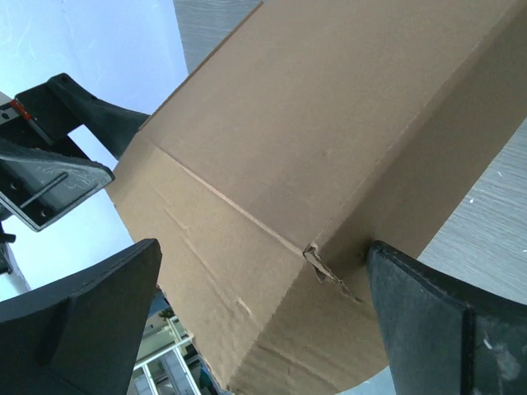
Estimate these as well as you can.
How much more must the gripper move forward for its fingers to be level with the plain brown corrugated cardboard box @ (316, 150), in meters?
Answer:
0.037 meters
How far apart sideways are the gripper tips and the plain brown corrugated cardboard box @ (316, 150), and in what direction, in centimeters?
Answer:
Right: 2.5 centimeters
